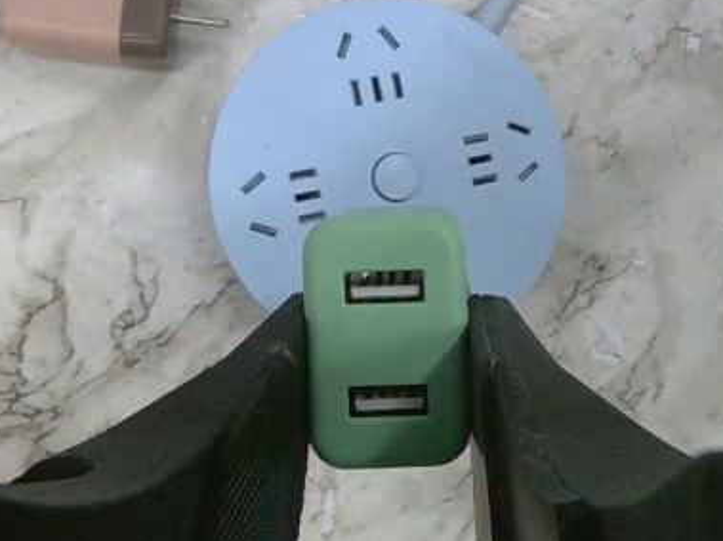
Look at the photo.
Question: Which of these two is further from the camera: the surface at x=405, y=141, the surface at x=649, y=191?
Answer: surface at x=649, y=191

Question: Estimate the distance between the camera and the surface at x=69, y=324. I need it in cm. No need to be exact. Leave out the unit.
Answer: 26

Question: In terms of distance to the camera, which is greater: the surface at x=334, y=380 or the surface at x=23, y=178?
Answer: surface at x=23, y=178

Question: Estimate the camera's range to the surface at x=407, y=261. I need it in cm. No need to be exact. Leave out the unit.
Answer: 13

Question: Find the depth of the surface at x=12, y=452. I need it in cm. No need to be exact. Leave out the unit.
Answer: 26

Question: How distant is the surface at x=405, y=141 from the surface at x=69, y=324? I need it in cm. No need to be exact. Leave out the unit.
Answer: 12

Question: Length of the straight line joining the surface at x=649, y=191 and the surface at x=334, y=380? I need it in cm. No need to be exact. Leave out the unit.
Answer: 20

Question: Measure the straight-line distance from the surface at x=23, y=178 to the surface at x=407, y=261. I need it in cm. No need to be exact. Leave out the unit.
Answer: 17

